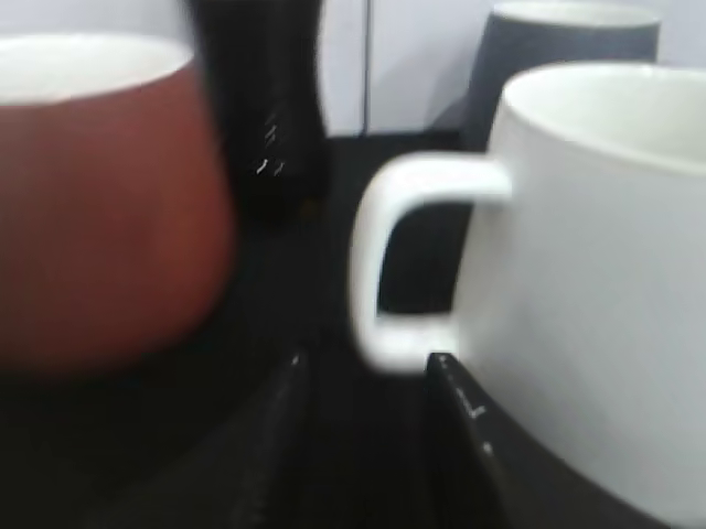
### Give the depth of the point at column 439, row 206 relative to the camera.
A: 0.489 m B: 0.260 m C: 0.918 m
B

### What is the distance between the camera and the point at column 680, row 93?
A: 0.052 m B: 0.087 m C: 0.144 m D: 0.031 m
C

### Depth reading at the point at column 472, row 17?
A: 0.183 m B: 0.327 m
B

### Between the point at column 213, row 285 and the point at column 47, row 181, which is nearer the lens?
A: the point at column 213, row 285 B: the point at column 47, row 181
B

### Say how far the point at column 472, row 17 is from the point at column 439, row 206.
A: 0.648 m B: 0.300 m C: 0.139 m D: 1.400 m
C

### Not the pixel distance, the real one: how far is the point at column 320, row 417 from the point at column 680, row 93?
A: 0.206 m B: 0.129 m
B

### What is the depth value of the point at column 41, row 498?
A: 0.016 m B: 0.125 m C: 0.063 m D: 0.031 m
B

